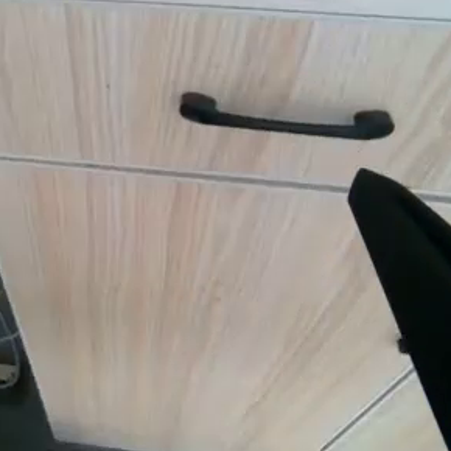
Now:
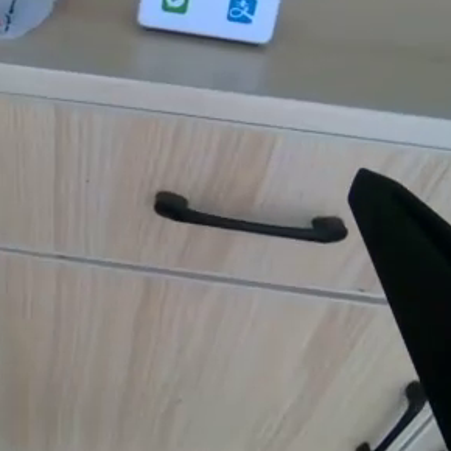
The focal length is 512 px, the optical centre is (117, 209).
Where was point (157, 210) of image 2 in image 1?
[184, 113]
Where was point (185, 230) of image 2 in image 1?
[215, 133]
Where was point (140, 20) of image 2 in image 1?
out of view
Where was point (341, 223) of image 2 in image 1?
[386, 116]
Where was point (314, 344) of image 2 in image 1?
[356, 242]
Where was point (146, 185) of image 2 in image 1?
[171, 87]
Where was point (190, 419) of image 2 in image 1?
[230, 314]
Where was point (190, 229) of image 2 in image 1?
[220, 131]
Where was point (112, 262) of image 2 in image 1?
[141, 168]
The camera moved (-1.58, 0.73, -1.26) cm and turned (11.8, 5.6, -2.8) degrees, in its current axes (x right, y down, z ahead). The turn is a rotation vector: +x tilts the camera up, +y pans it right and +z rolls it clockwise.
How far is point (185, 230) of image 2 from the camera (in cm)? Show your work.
In image 1: (215, 133)
Lens distortion: small
With the camera's turn undone = (215, 133) rotated by (-11.8, -5.6, 2.8) degrees = (164, 243)
Disparity in x = 164 − 185 = -21 px
Pixels from centre = 164 − 117 = 47 px
Depth = (focal length × move right − pixels from centre × move ahead) / disparity = (512 × (-1.58) − 47 × (-1.26)) / (-21) = (-808.96 − (-59.22)) / (-21) = -749.74 / (-21) = 35.7 cm
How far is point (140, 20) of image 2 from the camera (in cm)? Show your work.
In image 1: out of view, so can't triangulate
Depth ≈ 34.8 cm
